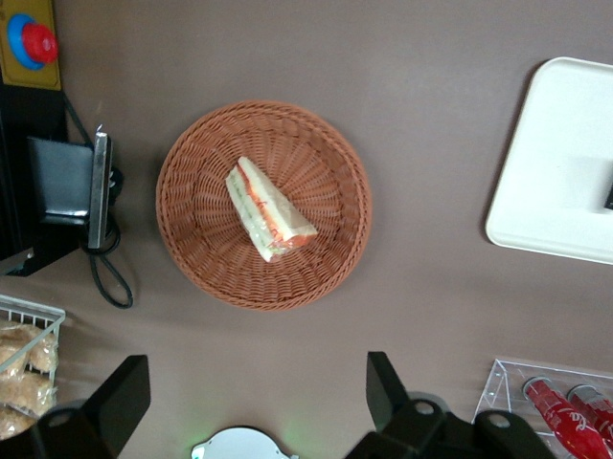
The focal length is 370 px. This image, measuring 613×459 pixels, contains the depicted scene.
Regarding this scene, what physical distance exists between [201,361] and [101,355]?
0.583 ft

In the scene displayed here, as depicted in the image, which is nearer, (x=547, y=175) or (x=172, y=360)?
(x=547, y=175)

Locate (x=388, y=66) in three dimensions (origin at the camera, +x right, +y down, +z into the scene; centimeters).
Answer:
(10.6, -22.6, 49.6)

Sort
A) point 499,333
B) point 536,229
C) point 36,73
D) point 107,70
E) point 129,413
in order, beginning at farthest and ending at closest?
1. point 499,333
2. point 536,229
3. point 107,70
4. point 36,73
5. point 129,413

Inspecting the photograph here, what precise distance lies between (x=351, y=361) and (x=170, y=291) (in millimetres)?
330

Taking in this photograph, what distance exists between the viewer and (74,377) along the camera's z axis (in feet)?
2.175

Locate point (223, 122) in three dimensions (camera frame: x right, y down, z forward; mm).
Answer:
(-110, -144, 476)

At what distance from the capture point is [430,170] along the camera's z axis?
0.538 meters

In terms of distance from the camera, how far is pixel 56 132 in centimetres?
50.7

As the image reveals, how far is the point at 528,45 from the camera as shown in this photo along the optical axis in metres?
0.484

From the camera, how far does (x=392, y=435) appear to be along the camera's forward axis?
0.088 m

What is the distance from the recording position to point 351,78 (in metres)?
0.502

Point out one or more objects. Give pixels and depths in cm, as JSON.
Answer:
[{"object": "basket", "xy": [330, 143], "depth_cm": 47.3}, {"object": "sandwich", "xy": [269, 211], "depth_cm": 45.3}, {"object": "tray", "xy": [560, 154], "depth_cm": 52.4}]

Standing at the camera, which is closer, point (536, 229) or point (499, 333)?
point (536, 229)

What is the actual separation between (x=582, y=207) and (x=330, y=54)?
43.0cm

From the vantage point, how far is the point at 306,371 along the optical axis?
2.130 ft

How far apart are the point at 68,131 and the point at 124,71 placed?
0.123 m

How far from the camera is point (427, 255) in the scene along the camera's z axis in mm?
578
